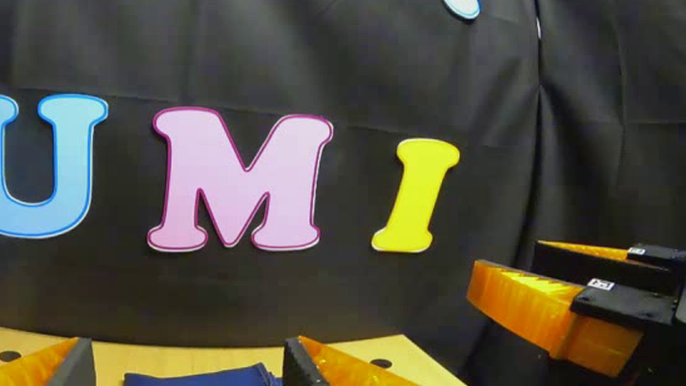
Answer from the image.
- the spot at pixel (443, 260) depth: 925 millimeters.
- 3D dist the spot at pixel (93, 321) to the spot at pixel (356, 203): 606 millimeters.
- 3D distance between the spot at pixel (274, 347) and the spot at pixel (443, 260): 445 millimeters.
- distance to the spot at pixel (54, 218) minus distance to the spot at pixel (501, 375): -368 millimeters.
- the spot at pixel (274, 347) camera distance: 849 millimeters.
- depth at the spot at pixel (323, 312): 846 millimeters.
